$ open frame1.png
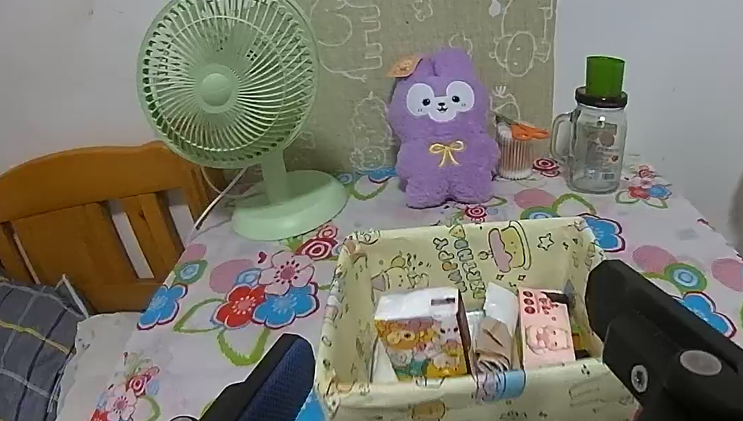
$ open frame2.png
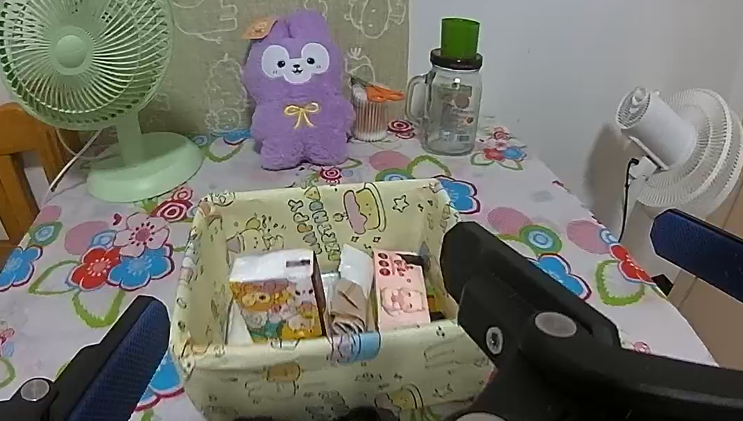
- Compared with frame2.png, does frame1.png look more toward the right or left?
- Left.
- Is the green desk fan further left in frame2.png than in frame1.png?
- Yes.
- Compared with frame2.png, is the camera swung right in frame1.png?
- No.
